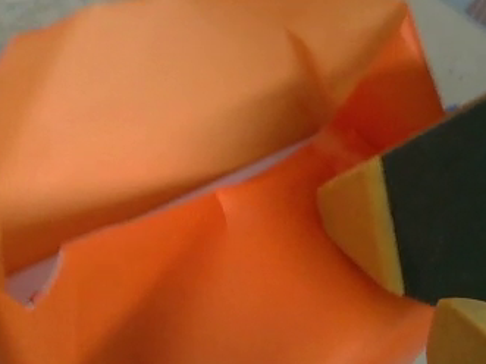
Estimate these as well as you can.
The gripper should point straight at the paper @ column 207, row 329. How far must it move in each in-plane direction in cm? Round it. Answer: right by 0, down by 3
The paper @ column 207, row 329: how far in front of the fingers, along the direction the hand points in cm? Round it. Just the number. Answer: 3
